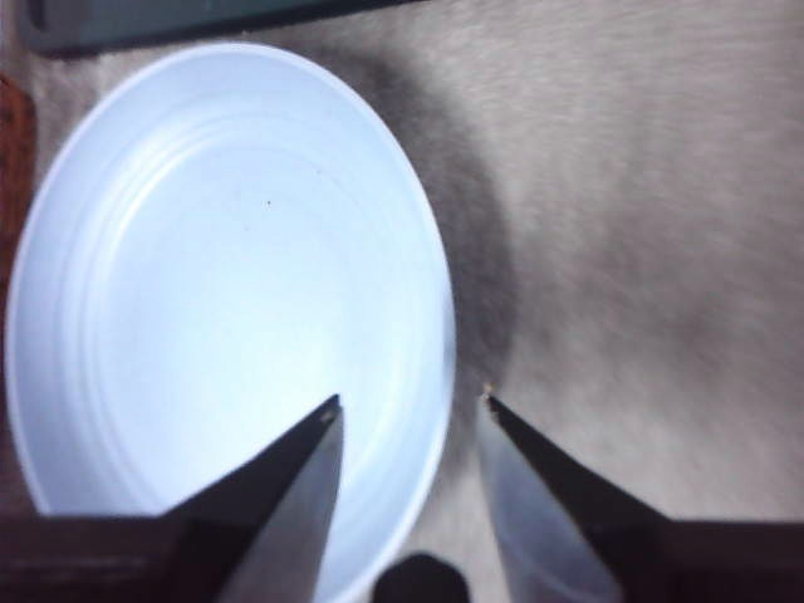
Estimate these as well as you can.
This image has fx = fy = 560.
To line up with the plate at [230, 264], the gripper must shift left.
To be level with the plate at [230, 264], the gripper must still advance 10.5cm.
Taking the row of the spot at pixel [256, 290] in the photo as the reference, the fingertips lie below it.
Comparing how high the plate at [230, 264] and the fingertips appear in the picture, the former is higher.
